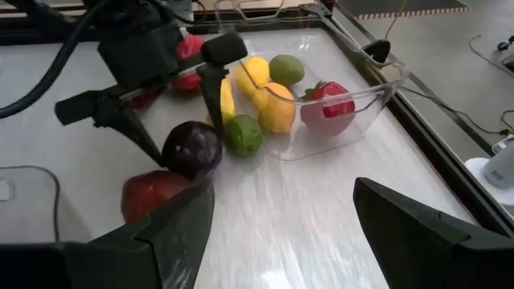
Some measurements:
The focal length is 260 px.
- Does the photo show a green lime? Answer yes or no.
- Yes
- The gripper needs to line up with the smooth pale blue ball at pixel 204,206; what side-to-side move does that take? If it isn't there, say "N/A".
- N/A
